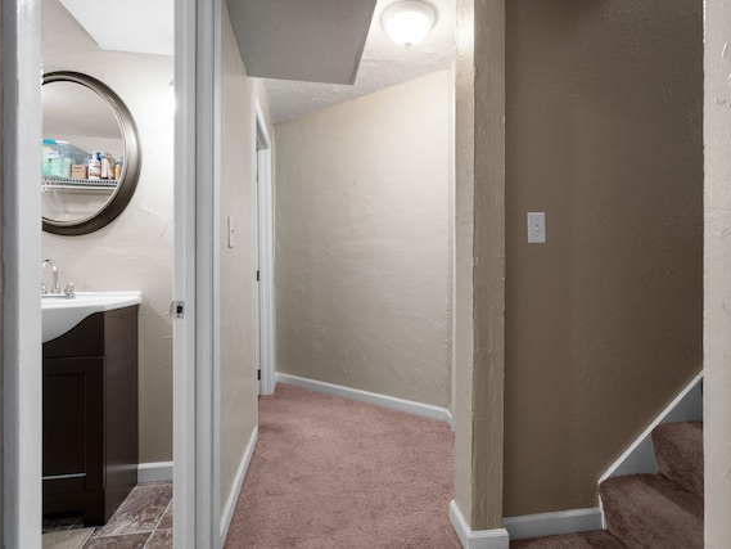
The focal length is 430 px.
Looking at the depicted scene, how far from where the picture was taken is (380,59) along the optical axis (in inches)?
106

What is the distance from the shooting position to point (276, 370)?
3.76m

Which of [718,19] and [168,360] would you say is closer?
[718,19]

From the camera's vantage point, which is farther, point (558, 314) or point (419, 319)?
point (419, 319)

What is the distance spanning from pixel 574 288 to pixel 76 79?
2.32 metres

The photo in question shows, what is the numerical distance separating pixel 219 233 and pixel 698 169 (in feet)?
5.94

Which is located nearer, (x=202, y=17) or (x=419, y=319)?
(x=202, y=17)

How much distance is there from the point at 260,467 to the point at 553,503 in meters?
1.36

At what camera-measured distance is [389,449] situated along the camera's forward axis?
239 centimetres

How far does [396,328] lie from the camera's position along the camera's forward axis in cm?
312

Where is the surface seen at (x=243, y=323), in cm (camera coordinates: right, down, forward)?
(-58, 23, 206)

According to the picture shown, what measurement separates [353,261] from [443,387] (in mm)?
1158

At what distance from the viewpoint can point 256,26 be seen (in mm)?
1753

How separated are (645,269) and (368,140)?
7.13 ft

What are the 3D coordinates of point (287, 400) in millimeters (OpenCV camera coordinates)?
(-597, 962, 3292)

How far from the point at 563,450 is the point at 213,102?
1.73 metres

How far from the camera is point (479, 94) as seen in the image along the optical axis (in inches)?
57.2

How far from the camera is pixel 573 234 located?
1562 millimetres

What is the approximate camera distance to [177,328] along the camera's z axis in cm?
136

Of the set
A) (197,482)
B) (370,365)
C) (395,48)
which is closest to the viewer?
(197,482)

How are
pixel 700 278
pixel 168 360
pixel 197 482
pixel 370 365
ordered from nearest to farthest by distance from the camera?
pixel 197 482 < pixel 700 278 < pixel 168 360 < pixel 370 365

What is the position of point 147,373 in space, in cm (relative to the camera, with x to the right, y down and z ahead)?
(-105, 47, 208)

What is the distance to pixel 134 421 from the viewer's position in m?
2.00
